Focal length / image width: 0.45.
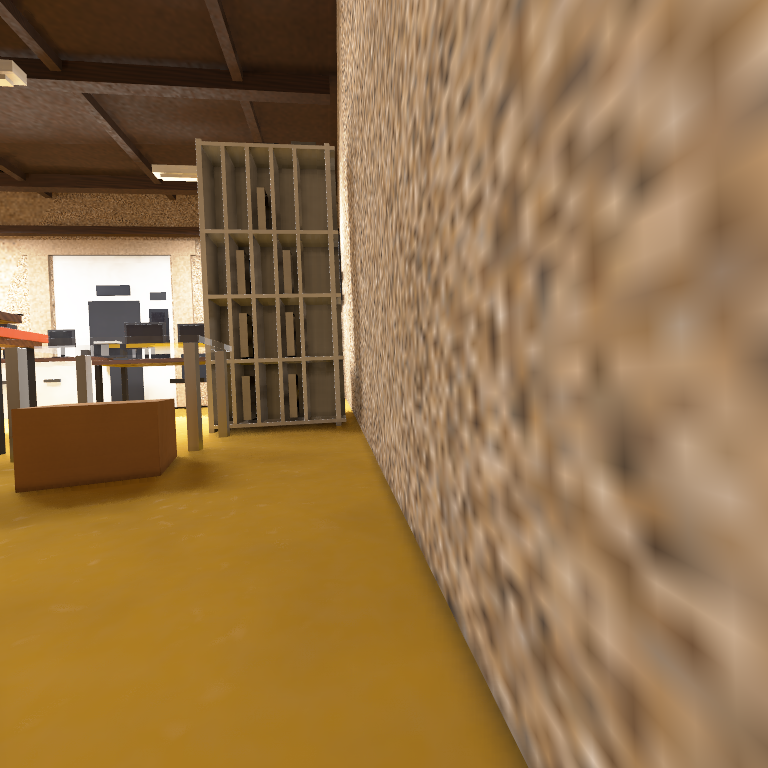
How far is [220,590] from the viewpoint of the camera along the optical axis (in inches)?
24.53

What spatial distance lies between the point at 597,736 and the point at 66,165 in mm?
9104

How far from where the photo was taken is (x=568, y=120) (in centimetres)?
22.9

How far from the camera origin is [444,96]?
1.533 feet

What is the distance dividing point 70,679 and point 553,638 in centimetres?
55.8

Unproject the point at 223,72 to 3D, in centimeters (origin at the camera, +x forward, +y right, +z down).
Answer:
(442.9, -193.7, -375.8)

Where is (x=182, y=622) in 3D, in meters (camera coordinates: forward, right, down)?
(0.542, -0.297, 0.352)

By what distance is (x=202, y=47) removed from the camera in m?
4.21

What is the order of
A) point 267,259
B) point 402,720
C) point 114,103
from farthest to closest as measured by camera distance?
1. point 114,103
2. point 267,259
3. point 402,720

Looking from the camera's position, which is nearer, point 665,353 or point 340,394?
point 665,353

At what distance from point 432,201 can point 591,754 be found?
0.60m

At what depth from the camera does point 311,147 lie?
9.515ft

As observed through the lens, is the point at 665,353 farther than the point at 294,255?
No

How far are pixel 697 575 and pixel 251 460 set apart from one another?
1.75 meters

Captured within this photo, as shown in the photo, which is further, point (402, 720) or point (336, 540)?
point (336, 540)

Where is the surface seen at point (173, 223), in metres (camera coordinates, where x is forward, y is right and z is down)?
(7.268, -4.168, -3.178)

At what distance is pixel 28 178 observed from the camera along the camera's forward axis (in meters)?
6.33

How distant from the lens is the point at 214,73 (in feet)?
14.49

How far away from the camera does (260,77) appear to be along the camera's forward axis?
4.48 meters

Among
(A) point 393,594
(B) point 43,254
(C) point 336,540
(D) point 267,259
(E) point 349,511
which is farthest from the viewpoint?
(B) point 43,254

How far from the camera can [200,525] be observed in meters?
0.92

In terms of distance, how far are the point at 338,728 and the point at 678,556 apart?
37.6cm

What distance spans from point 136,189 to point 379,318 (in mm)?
7615
